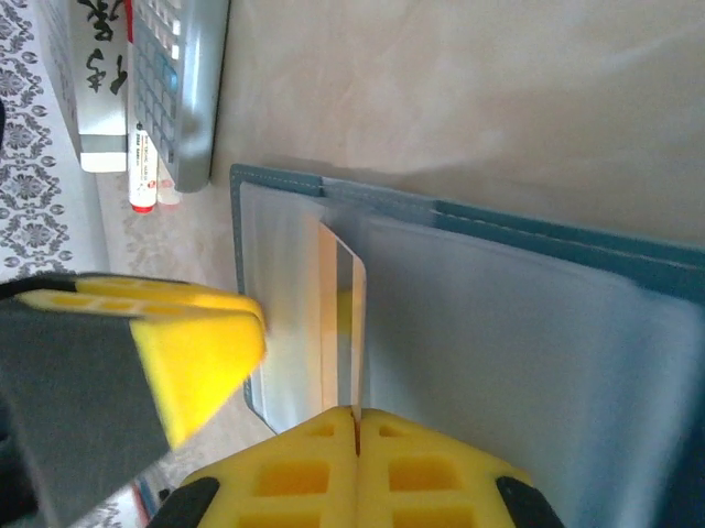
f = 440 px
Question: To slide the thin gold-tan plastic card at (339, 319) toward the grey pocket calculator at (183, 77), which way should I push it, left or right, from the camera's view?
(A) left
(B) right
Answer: A

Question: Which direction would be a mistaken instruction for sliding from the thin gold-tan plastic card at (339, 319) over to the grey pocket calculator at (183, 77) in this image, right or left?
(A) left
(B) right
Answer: B

